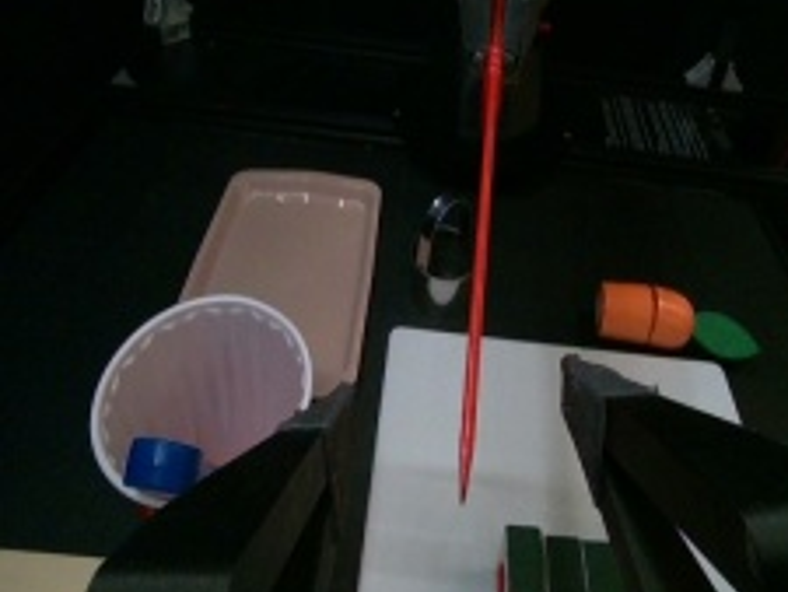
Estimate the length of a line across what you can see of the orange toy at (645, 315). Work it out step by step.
Real size ≈ 9.3 cm
Edges: (595, 310), (696, 321)
Size in pixels = √((696 − 595)² + (321 − 310)²) = 102 px
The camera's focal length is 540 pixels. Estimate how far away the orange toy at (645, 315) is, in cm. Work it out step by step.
Distance from the camera = focal length × real size / size in pixels = 540 × 9.3 / 102 = 49.2 cm
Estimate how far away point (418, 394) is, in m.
0.444
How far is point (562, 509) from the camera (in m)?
0.397
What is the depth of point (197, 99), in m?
0.670
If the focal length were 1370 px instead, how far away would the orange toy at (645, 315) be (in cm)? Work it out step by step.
Distance from the camera = focal length × real size / size in pixels = 1370 × 9.3 / 102 = 124.9 cm
